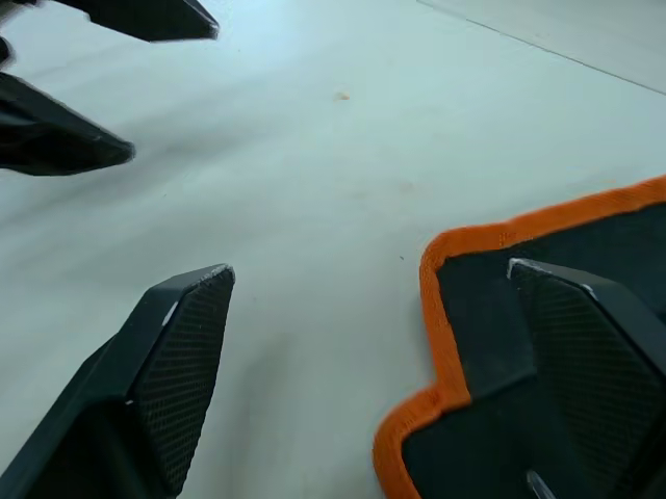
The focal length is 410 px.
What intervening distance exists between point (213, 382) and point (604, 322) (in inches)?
3.00

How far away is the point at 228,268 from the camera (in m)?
0.10

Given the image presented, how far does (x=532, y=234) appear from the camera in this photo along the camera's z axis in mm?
159

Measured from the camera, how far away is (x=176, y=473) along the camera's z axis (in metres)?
0.07

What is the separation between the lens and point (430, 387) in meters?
0.12

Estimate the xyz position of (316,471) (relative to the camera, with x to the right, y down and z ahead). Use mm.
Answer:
(-4, 66, 117)

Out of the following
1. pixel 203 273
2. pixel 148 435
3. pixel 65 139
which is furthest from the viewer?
pixel 65 139

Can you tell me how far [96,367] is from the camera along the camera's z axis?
0.194 ft

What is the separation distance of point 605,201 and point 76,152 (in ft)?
0.63

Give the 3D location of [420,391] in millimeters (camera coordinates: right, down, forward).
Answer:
(27, 44, 121)

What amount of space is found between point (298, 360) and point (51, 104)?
105 mm

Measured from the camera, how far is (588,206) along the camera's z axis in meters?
0.16

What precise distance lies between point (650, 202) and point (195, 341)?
18.1 cm

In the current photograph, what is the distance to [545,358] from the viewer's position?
8.7 cm

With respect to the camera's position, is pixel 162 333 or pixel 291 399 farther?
pixel 291 399

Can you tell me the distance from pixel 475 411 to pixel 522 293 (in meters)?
0.04

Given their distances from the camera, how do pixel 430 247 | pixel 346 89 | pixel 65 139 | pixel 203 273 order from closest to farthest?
pixel 203 273 < pixel 65 139 < pixel 430 247 < pixel 346 89

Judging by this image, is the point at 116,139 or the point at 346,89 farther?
the point at 346,89

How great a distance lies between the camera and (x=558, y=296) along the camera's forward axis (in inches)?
3.16

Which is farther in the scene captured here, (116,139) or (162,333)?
(116,139)

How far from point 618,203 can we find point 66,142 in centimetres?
19.8

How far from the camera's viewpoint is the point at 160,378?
0.06 m

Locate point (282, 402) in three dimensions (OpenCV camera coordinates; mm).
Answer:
(-15, 51, 129)
